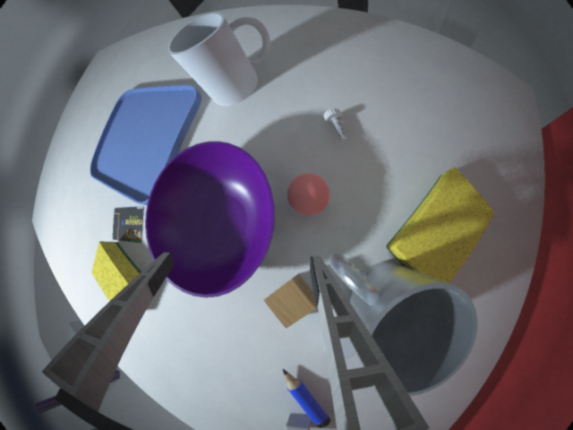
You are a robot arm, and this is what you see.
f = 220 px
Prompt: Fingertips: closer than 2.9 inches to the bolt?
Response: no

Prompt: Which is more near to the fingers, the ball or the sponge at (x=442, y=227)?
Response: the ball

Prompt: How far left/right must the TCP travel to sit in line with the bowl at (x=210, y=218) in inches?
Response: 2.2 inches to the left

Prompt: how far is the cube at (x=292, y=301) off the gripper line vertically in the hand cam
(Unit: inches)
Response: 2.7 inches down

